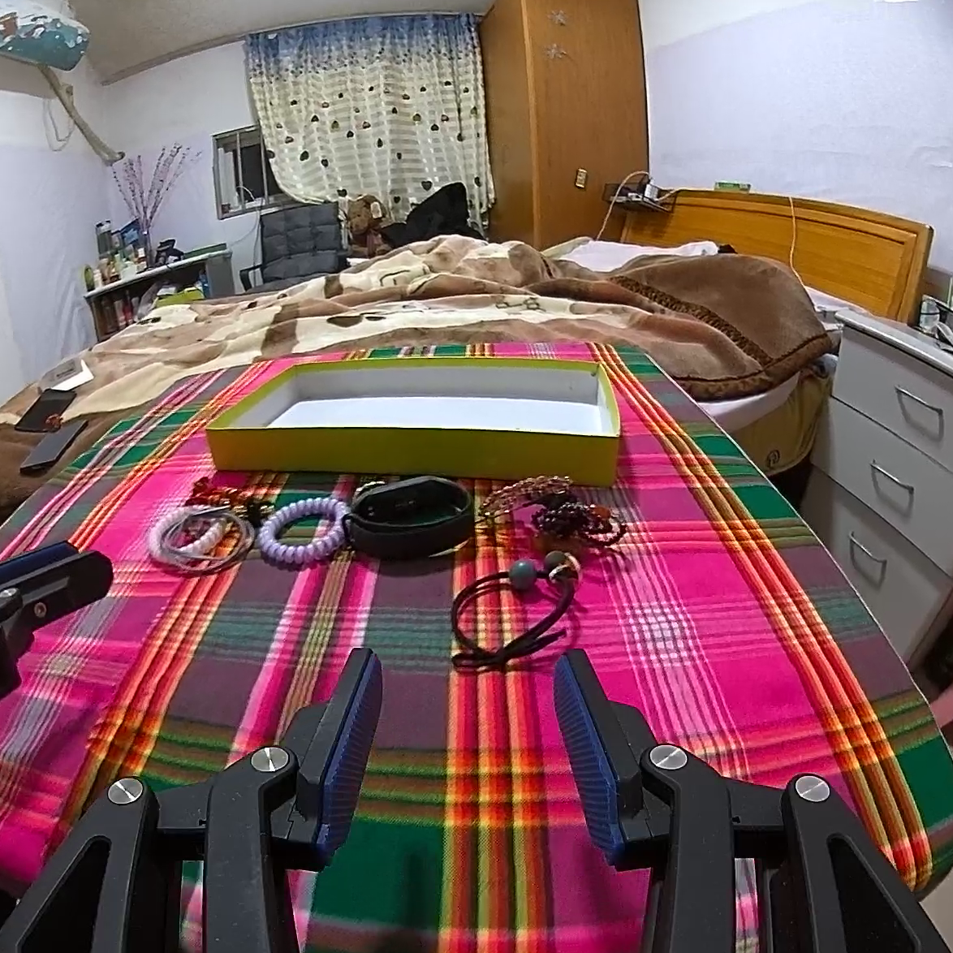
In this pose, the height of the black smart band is 1.7 cm.
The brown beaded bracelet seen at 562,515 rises 2.2 cm from the table.
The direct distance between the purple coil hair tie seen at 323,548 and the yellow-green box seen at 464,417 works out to 18.0 cm.
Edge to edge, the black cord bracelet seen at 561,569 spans 5.4 cm.
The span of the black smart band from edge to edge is 6.9 cm.
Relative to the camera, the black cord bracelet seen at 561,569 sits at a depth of 21.1 cm.
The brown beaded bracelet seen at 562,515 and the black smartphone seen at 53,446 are 78.3 cm apart.
